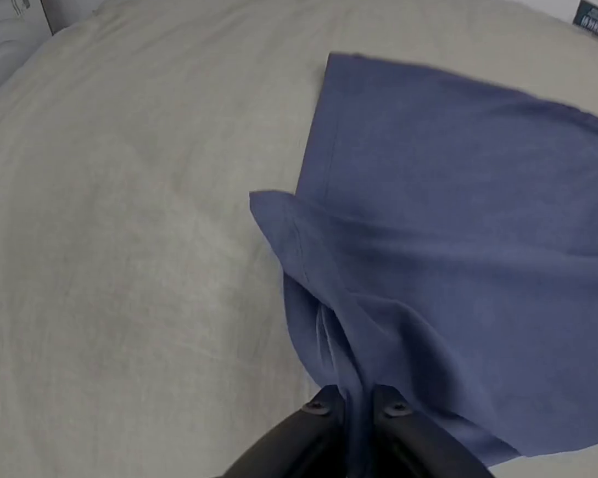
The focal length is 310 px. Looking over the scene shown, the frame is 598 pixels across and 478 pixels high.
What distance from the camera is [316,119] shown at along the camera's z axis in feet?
0.781

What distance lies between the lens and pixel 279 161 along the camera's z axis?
0.219m

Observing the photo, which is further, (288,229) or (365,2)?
(365,2)

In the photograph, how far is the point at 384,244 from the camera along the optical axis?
0.171 m

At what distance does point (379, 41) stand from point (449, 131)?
0.632 ft

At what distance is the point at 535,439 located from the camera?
11.3 cm

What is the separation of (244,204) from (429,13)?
0.494 metres

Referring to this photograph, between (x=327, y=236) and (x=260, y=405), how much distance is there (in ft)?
0.318

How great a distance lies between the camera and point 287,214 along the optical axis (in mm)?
177

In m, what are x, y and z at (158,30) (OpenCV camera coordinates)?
(-0.260, -0.356, 0.435)

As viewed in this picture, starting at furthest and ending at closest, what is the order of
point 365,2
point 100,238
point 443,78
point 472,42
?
point 365,2 → point 472,42 → point 443,78 → point 100,238

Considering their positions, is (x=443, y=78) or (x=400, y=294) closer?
(x=400, y=294)

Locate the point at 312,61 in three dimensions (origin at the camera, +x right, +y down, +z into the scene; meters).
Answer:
(0.008, -0.187, 0.297)

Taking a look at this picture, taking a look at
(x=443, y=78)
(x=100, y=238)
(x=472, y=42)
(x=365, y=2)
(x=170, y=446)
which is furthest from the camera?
(x=365, y=2)

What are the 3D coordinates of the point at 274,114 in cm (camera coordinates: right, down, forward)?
(-2.3, -10.3, 24.8)

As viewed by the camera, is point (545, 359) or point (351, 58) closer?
point (545, 359)

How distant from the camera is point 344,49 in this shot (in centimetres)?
31.5

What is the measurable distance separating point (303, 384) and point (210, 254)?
92 millimetres

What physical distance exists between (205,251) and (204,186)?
0.052 metres

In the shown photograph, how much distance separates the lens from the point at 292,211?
17.8 cm

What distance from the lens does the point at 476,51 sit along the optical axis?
1.066 ft

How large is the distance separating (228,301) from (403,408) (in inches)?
4.34

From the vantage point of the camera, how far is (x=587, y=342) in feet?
0.427
